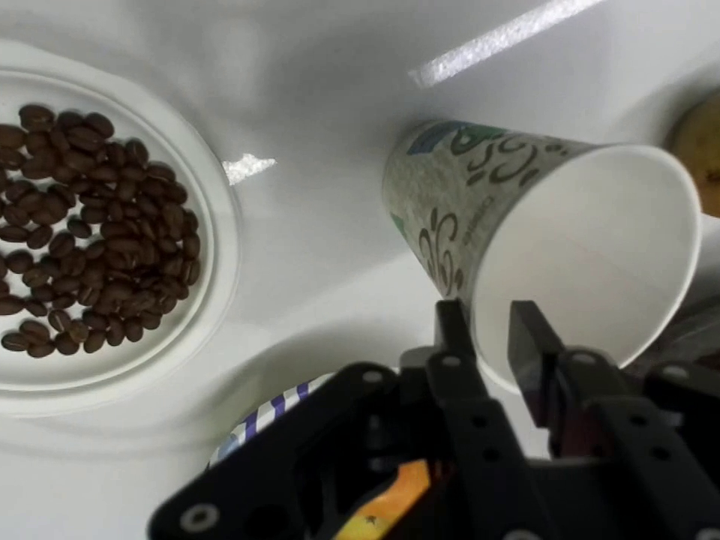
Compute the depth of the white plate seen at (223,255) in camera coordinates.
roughly 23.8 centimeters
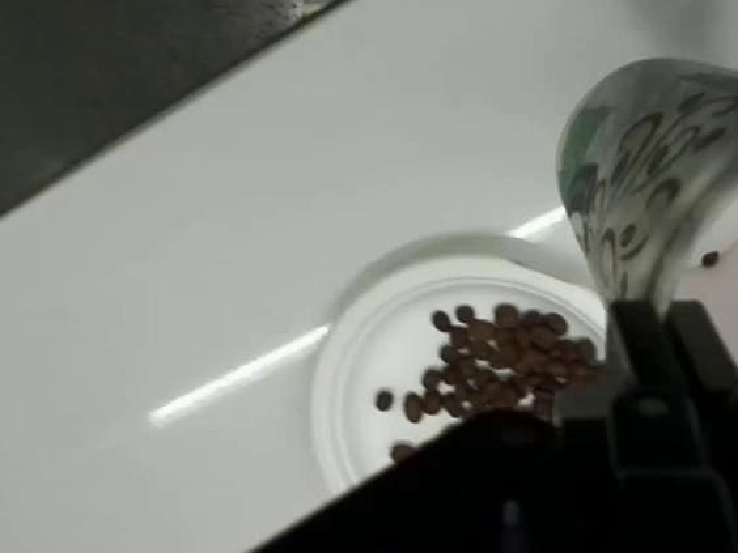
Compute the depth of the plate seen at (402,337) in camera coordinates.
roughly 38.7 centimeters
